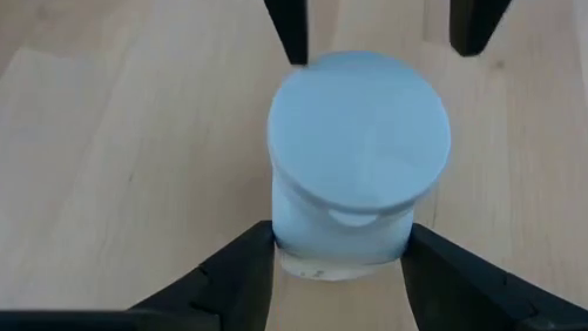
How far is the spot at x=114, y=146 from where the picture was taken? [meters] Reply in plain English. It's about 0.162 metres away.
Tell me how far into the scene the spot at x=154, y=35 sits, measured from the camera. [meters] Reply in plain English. About 0.183 metres.
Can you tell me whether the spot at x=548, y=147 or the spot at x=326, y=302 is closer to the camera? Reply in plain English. Going with the spot at x=326, y=302.
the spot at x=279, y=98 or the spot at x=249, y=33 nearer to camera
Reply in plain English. The spot at x=279, y=98, by the look of it.
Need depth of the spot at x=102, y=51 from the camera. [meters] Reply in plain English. Depth: 0.177 metres.
